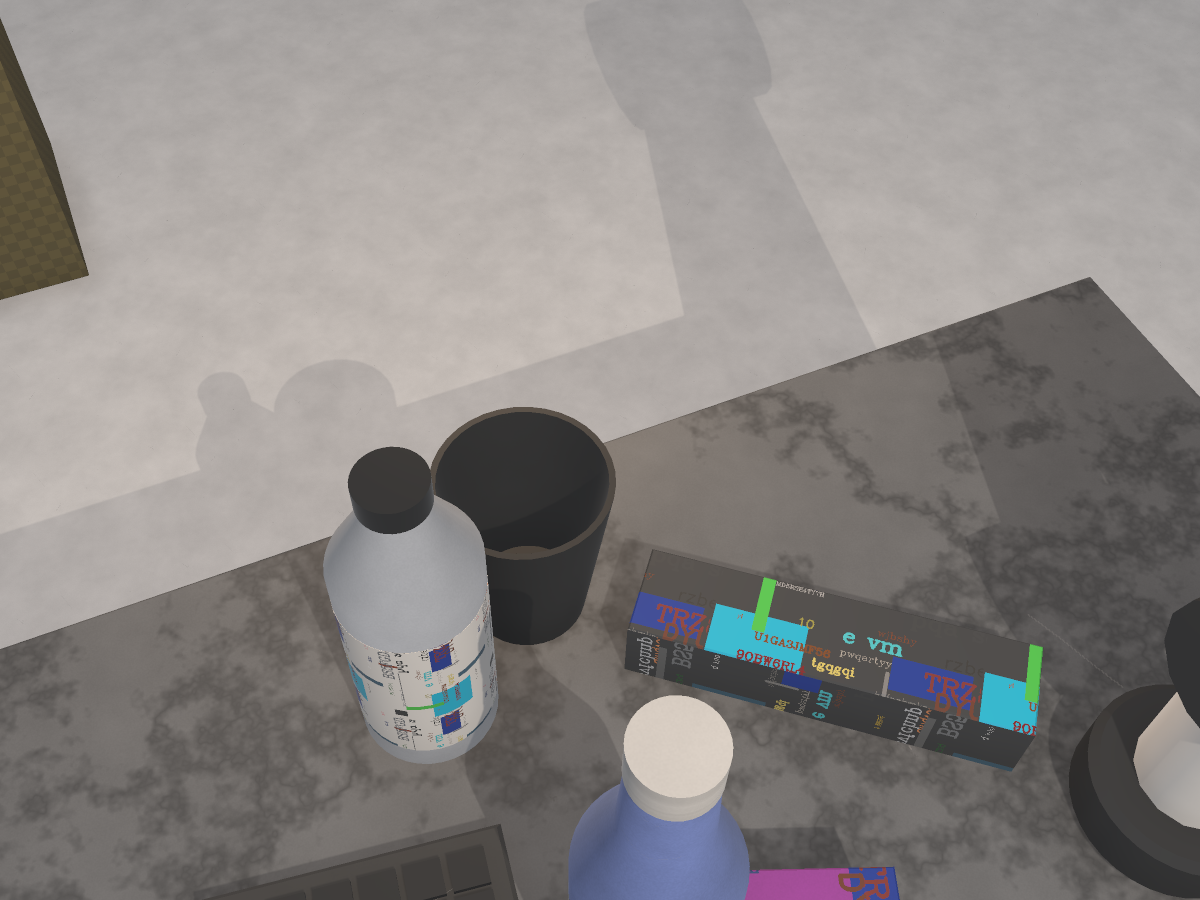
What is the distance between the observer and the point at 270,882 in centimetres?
54.9

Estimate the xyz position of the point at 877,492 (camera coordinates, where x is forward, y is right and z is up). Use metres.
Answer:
(0.691, 0.147, -0.023)

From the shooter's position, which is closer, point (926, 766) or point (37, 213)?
point (926, 766)

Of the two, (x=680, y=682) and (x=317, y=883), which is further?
(x=680, y=682)

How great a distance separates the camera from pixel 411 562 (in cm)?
48.4

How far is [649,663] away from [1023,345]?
12.19 inches

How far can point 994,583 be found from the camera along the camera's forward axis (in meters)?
0.659

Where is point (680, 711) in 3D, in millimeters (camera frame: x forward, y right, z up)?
(362, 22, -73)

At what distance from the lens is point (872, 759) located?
601 mm

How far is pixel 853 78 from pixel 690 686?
144.8 centimetres

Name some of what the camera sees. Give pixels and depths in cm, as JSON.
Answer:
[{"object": "cup", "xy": [531, 508], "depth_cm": 64.1}, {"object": "bottle", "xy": [413, 611], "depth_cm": 49.2}]

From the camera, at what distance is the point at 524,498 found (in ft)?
2.087

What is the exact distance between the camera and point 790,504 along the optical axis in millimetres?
685

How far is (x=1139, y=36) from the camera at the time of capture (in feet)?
6.395

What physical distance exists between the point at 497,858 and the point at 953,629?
0.229 m

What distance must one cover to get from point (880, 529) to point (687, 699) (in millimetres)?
337

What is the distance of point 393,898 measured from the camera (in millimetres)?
541

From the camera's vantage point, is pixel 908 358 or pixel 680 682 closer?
pixel 680 682
